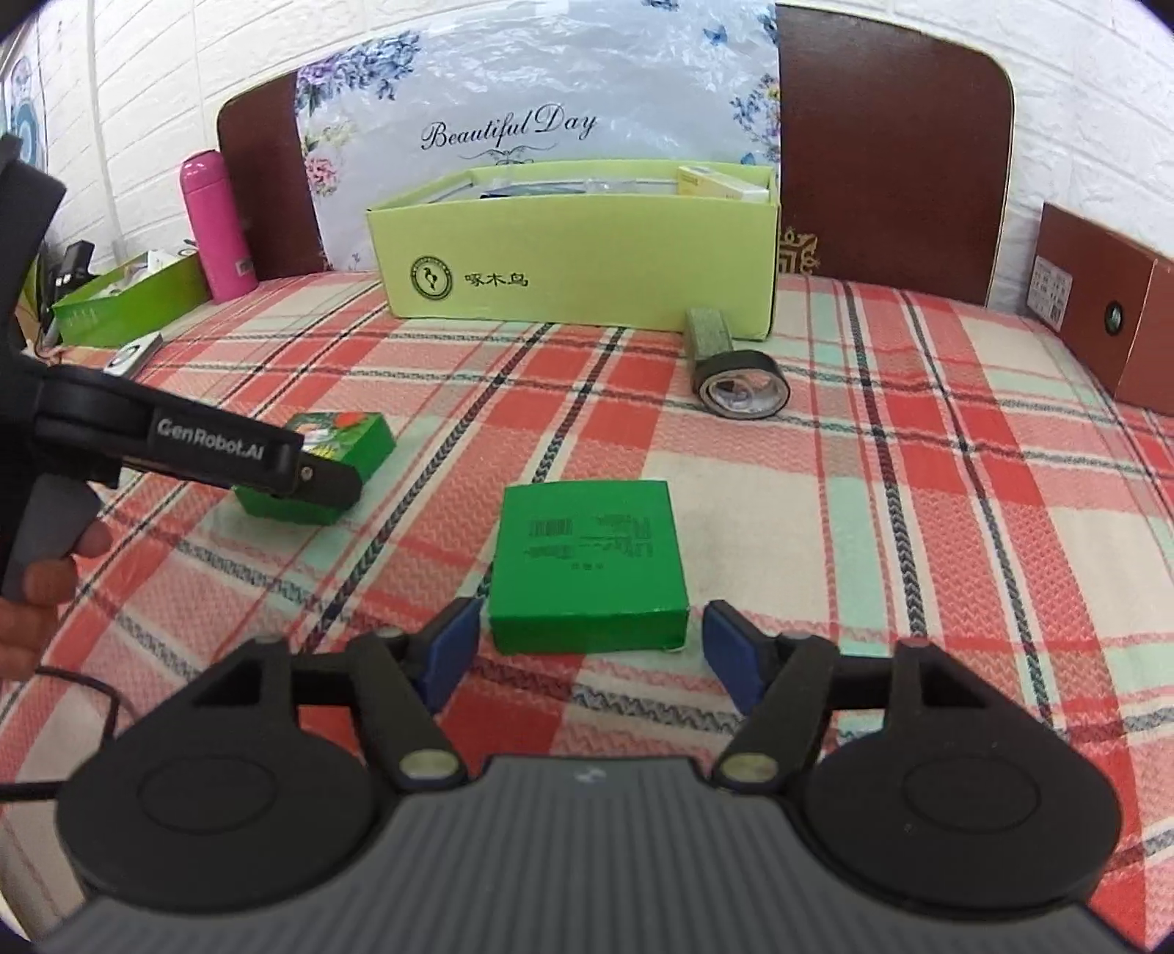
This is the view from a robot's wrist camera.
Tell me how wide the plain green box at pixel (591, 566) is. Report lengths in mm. 59 millimetres
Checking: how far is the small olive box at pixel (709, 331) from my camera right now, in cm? 29.0 centimetres
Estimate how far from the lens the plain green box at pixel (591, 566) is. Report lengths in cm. 16.8 centimetres
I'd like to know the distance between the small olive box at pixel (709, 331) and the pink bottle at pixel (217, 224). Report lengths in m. 0.593 metres
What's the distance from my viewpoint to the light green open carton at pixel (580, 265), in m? 0.323 metres
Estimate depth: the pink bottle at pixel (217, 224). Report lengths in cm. 49.3 centimetres
